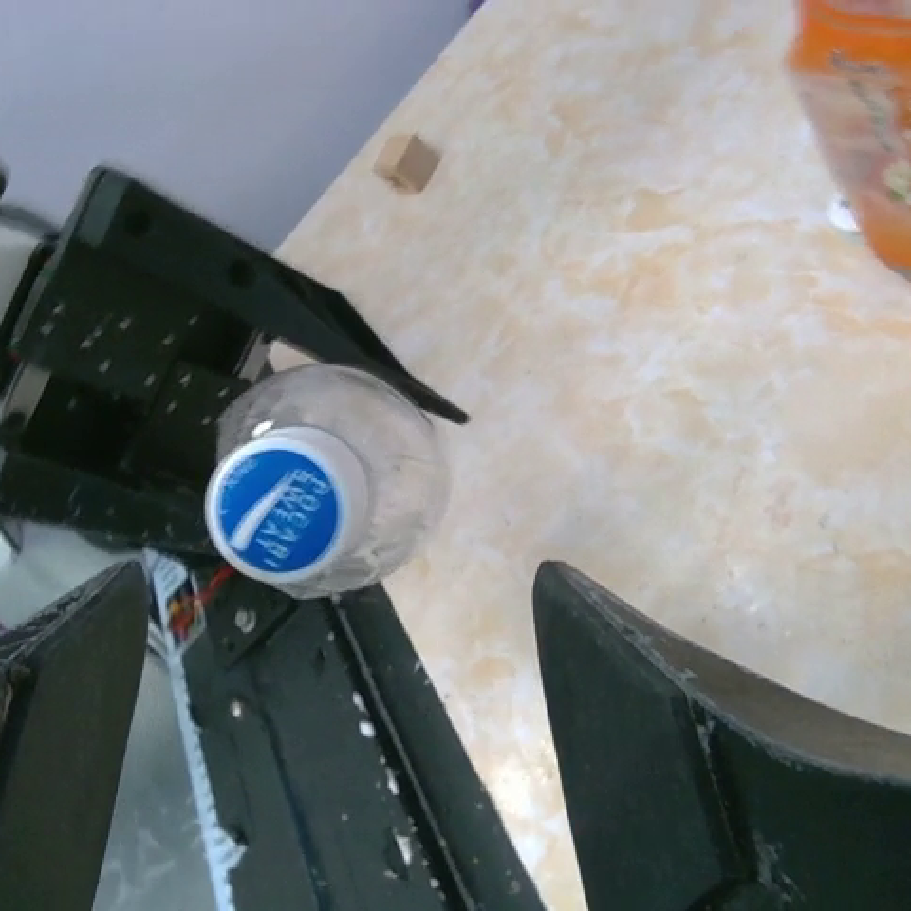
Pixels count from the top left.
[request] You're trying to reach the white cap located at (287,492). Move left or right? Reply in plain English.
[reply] To reach the white cap located at (287,492), the hand has to go left.
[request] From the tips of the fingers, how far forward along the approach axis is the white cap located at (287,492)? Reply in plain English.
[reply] Along the gripper's pointing direction, the white cap located at (287,492) lies ahead of the fingertips by 1.7 centimetres.
